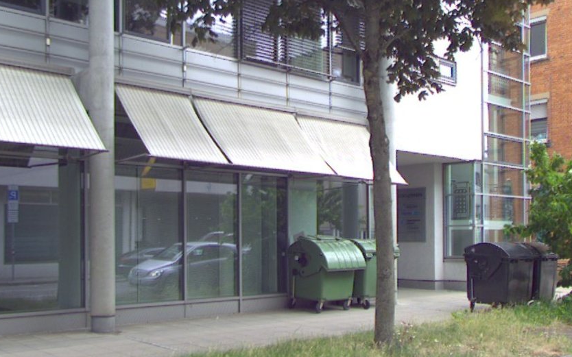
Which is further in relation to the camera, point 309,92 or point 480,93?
point 480,93

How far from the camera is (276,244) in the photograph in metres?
14.6

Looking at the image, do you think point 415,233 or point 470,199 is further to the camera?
point 470,199

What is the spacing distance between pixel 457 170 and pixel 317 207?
7262 mm

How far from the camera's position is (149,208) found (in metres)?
12.4

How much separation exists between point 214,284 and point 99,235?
135 inches

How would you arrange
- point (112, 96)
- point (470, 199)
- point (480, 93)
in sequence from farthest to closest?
point (470, 199) → point (480, 93) → point (112, 96)

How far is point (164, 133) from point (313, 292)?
185 inches

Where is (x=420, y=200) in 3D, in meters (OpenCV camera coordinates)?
(3.90, 0.65, 20.48)

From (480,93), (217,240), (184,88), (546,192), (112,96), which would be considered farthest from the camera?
(480,93)

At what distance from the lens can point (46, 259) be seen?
39.4 feet

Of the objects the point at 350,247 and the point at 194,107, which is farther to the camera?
the point at 350,247

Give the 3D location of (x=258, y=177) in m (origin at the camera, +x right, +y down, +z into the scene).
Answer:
(-0.64, -0.01, 15.39)

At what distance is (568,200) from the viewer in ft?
44.1

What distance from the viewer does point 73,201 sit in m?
11.3

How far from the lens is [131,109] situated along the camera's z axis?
1108cm

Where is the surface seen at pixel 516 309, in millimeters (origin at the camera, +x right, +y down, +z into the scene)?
(4300, 2388, 13095)

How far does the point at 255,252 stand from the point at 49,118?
6.01 metres

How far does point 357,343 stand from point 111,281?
4006mm

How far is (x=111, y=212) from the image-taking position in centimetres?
1057

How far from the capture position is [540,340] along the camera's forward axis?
9881 mm

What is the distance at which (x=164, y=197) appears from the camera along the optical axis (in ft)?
41.4

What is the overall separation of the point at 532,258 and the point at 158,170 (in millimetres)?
7851
